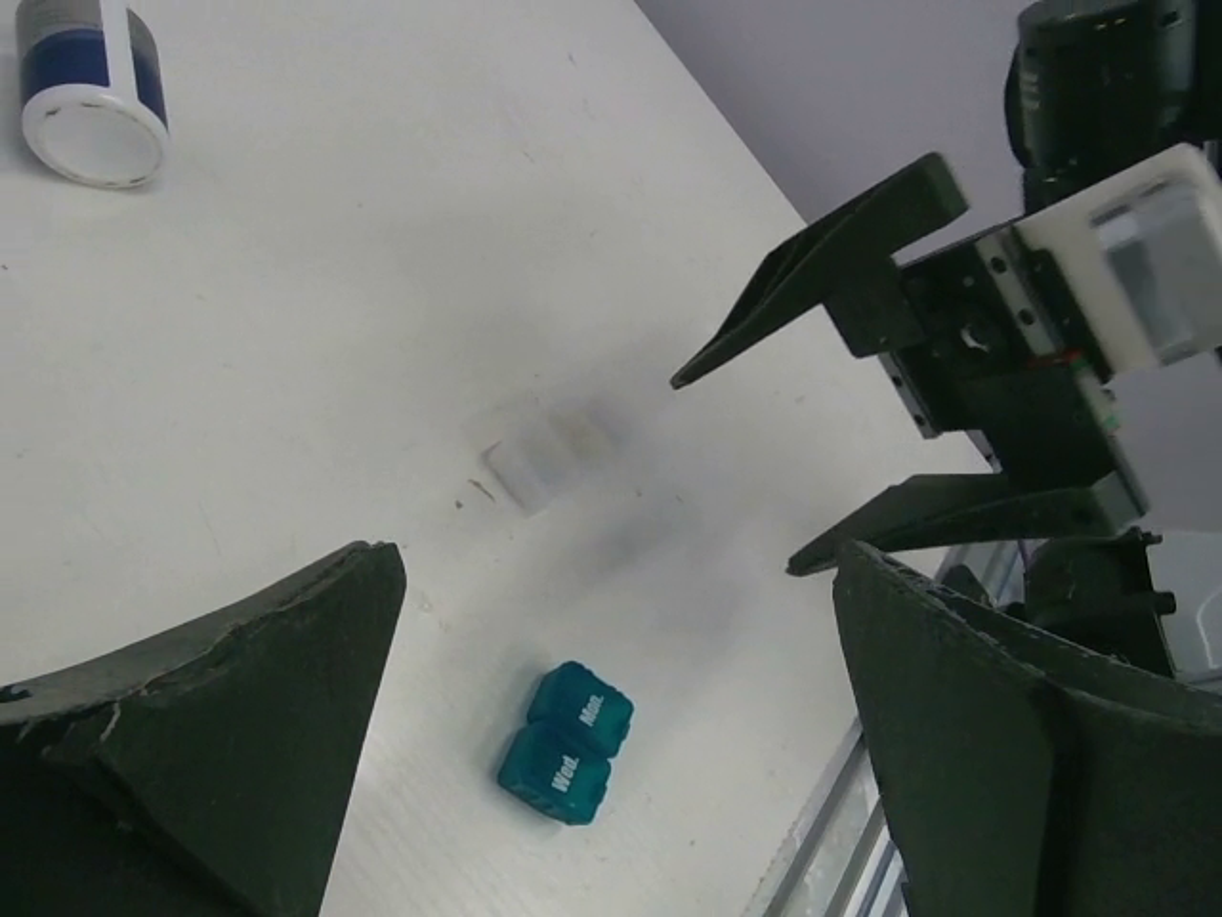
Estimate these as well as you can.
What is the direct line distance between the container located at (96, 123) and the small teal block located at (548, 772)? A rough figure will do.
32 cm
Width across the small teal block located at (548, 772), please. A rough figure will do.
3 cm
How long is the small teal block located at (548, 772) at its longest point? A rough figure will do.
4 cm
